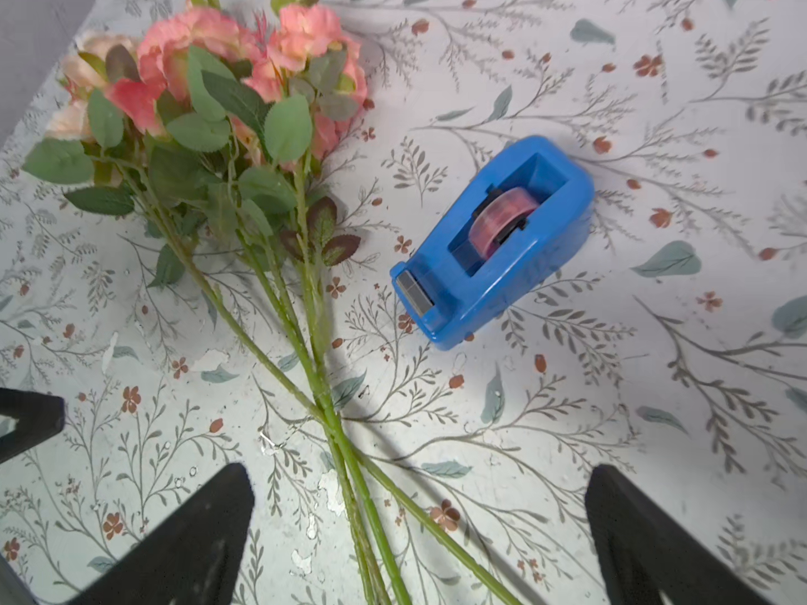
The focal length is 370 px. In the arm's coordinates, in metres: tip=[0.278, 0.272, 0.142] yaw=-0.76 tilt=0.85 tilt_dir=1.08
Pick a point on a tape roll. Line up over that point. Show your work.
Tape roll: at (515, 202)
Spot straight below the gripper: (486, 452)
Error right in the picture ≈ 0.027 m
Error up in the picture ≈ 0.110 m
Picture right, in the arm's axes = (cos(yaw), sin(yaw)) = (cos(-0.76), sin(-0.76)) = (0.725, -0.689)
Picture up, in the arm's axes = (-sin(yaw), cos(yaw)) = (0.689, 0.725)
Move = error right × picture right + error up × picture up = 0.027 × (0.725, -0.689) + 0.110 × (0.689, 0.725) = (0.095, 0.061) m
Target = tip + move = (0.278, 0.272) + (0.095, 0.061) = (0.373, 0.333) m
Distance to move = √(0.095² + 0.061²) = 0.113 m
Lined up already (within 0.02 m)? 0.113 ≥ 0.02, so no
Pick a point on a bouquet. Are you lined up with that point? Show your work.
Bouquet: at (203, 119)
Spot straight below the gripper: (486, 452)
Error right in the picture ≈ -0.175 m
Error up in the picture ≈ 0.198 m
Picture right, in the arm's axes = (cos(yaw), sin(yaw)) = (cos(-0.76), sin(-0.76)) = (0.725, -0.689)
Picture up, in the arm's axes = (-sin(yaw), cos(yaw)) = (0.689, 0.725)
Move = error right × picture right + error up × picture up = -0.175 × (0.725, -0.689) + 0.198 × (0.689, 0.725) = (0.010, 0.264) m
Target = tip + move = (0.278, 0.272) + (0.010, 0.264) = (0.288, 0.536) m
Distance to move = √(0.010² + 0.264²) = 0.264 m
Lined up (within 0.02 m)? 0.264 ≥ 0.02, so no
